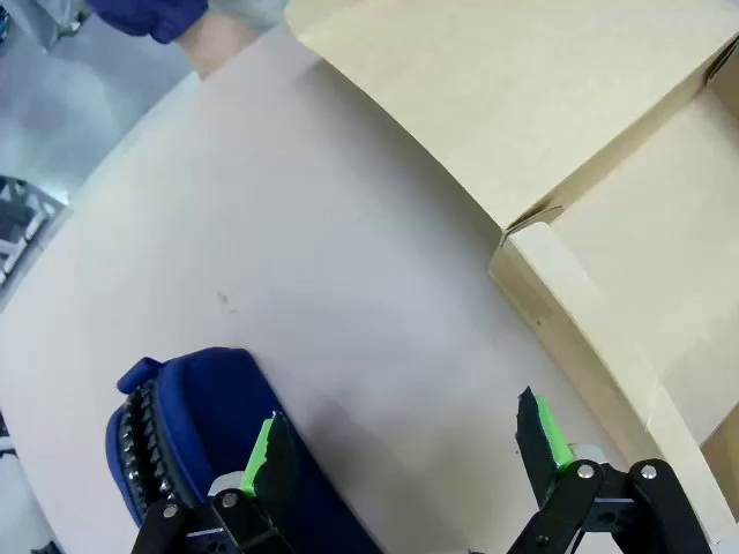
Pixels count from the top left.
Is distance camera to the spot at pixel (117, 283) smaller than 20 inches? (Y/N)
Y
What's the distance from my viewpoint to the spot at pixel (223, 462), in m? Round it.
Close to 0.17 meters.
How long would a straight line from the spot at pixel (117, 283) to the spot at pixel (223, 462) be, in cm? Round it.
I'd say 19 centimeters.
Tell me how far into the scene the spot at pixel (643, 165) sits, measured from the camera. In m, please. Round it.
It's 0.23 meters away.
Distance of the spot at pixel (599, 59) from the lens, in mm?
That's 166 millimeters.
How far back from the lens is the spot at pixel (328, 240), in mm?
The depth is 262 millimeters.
